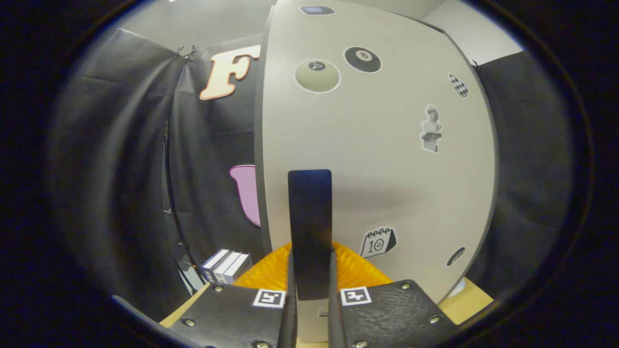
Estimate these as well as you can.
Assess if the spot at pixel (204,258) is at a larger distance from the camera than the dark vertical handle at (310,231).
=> yep
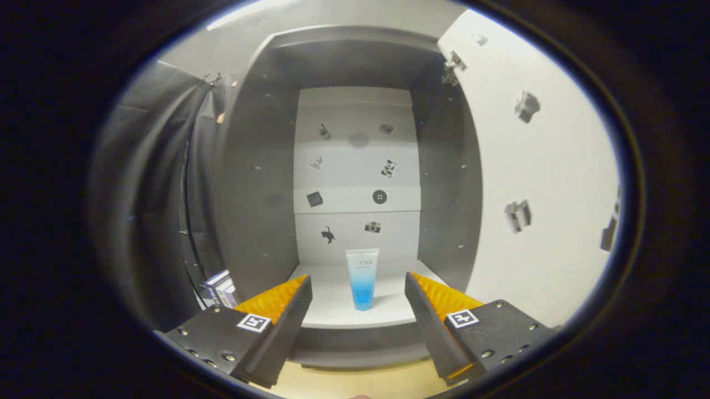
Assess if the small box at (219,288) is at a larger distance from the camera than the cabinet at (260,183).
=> yep
